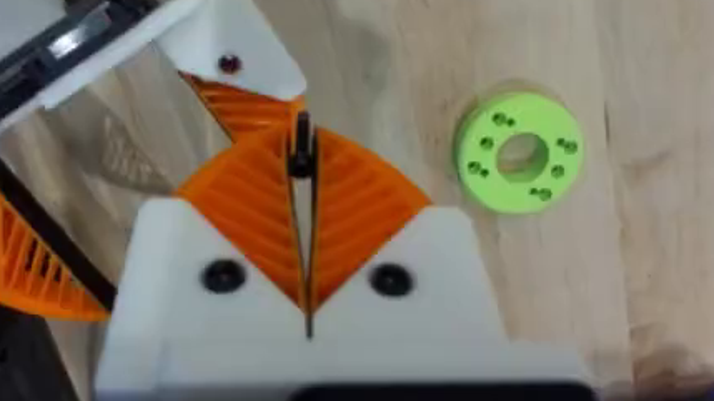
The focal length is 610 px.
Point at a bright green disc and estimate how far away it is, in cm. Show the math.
Location: (515, 185)
Opposite edges: (455, 152), (583, 152)
Apparent size = 583 − 455 = 128 px
Real size ≈ 9.2 cm
Depth = focal length × real size ÷ apparent size = 610 × 9.2 ÷ 128 = 43.8 cm
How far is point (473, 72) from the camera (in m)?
0.431
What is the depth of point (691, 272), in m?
0.487
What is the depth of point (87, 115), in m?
0.426
